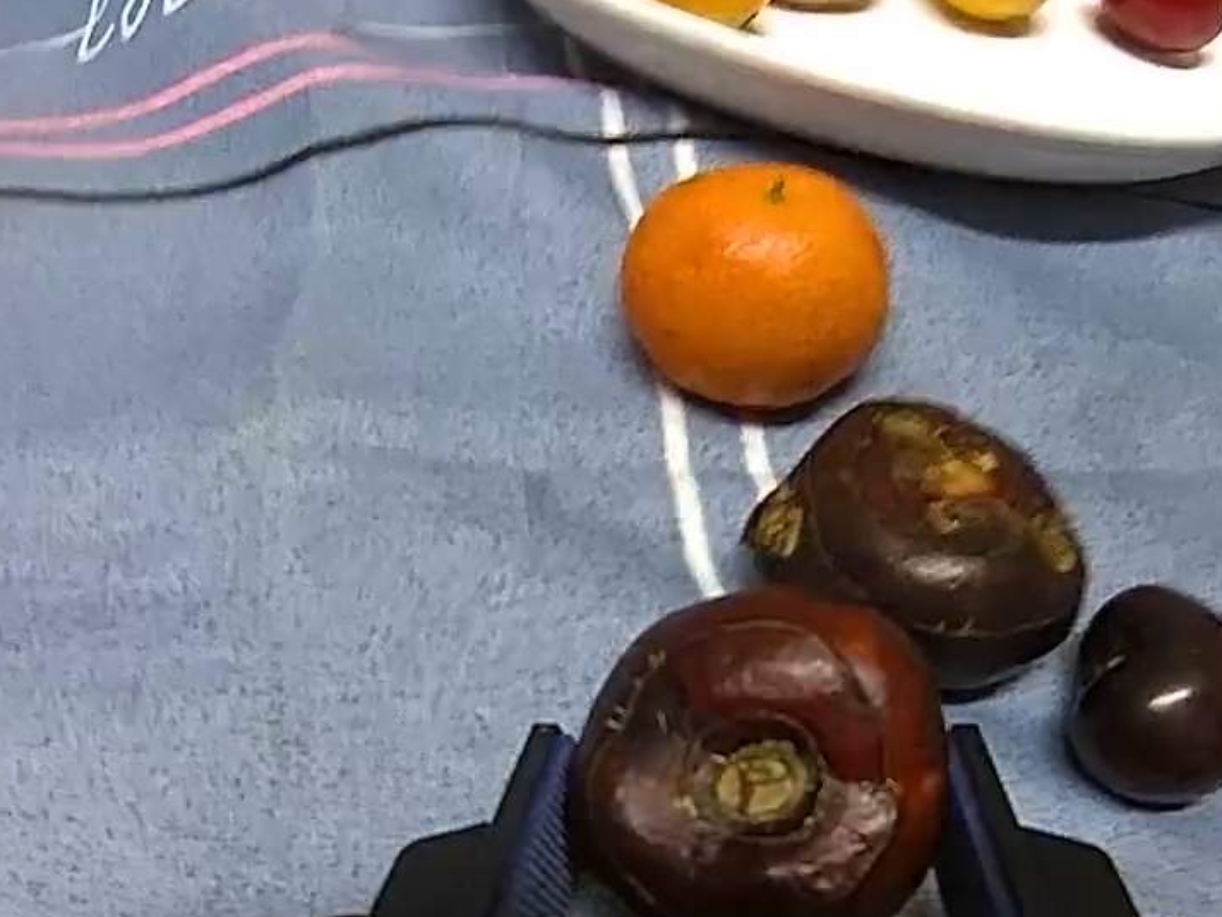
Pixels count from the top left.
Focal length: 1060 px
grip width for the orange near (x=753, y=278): 43 mm
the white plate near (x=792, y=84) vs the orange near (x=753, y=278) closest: The orange
